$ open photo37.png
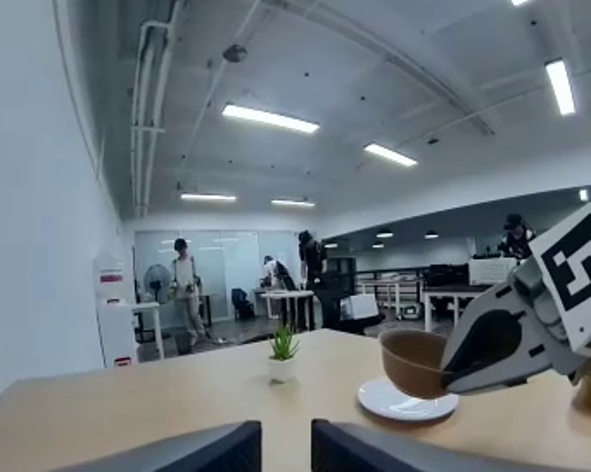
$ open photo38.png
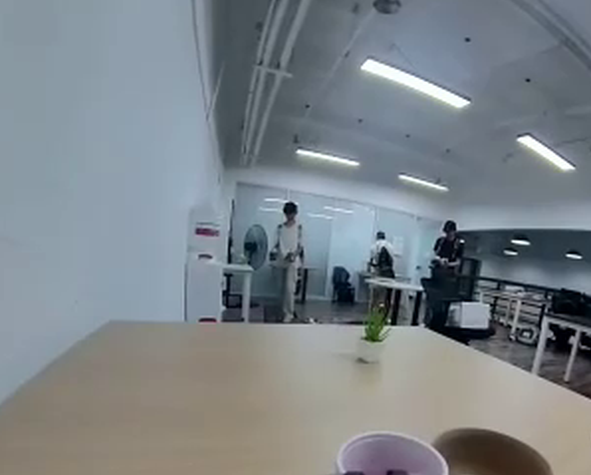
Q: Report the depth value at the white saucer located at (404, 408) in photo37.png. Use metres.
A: 0.31 meters
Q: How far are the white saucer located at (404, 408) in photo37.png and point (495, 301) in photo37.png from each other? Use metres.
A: 0.21 meters
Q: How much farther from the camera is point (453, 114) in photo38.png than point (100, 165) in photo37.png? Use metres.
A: 1.91 meters
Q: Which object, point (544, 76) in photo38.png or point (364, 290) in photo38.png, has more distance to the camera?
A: point (364, 290) in photo38.png
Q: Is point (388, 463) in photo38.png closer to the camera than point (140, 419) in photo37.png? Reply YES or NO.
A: YES
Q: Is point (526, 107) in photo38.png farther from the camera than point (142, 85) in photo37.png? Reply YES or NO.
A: YES
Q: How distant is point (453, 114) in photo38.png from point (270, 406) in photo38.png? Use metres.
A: 5.31 meters
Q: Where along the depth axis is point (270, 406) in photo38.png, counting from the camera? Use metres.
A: 0.37 meters
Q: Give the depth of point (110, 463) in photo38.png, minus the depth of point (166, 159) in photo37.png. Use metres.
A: -4.73 meters
